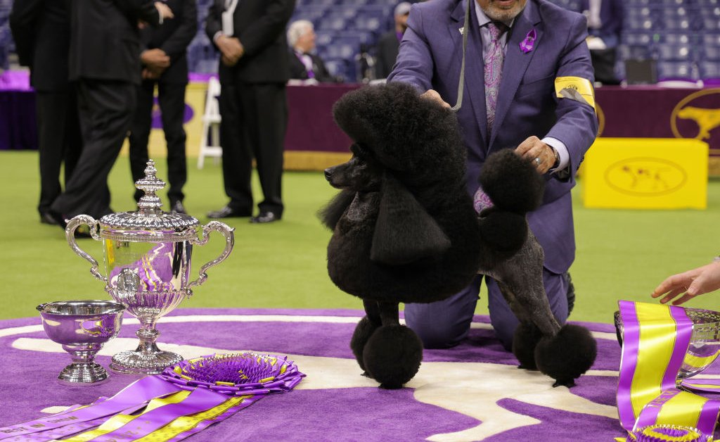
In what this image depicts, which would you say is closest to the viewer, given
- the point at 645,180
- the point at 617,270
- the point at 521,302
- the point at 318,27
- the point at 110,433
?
the point at 110,433

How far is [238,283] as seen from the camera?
369 centimetres

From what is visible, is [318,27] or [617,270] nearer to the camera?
[617,270]

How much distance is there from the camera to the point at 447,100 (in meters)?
2.60

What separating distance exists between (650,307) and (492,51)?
0.86 metres

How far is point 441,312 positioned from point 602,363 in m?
0.47

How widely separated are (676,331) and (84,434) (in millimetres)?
1285

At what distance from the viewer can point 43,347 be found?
8.36 ft

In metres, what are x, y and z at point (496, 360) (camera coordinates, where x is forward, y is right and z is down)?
(2.55, 0.38, 0.39)

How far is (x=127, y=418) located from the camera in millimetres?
1917

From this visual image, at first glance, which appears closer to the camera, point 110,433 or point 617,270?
point 110,433

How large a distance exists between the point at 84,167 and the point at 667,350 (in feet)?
10.4

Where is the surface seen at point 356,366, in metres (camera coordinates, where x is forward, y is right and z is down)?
(2.43, -0.01, 0.39)

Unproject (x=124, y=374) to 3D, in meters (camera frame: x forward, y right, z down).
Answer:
(2.33, -0.60, 0.39)

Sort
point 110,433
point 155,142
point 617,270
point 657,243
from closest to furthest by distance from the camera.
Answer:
point 110,433, point 617,270, point 657,243, point 155,142

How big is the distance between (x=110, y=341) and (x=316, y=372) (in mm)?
657

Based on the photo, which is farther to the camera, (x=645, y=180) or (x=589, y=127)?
(x=645, y=180)

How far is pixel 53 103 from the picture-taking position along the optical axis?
4887mm

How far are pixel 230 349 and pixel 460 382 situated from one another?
68 cm

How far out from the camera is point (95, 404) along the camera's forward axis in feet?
6.52

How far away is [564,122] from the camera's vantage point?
2330 mm

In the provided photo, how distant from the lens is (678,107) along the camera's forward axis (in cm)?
743

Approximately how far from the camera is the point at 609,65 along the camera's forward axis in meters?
8.09
